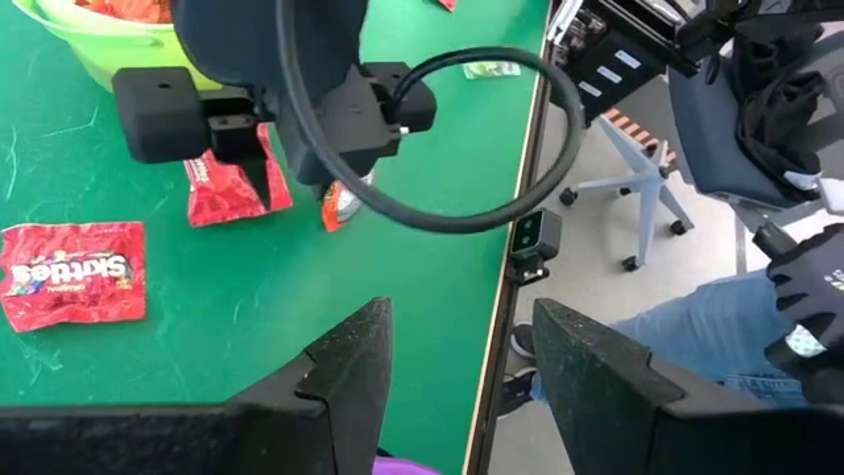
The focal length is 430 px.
left or right of the jaws: the red packet located at (x=74, y=264)
(A) right
(B) left
-> B
If the gripper moves 22 centimeters in the direction it points, is it still short of the red packet located at (x=74, y=264), or not?
(A) No
(B) Yes
-> A
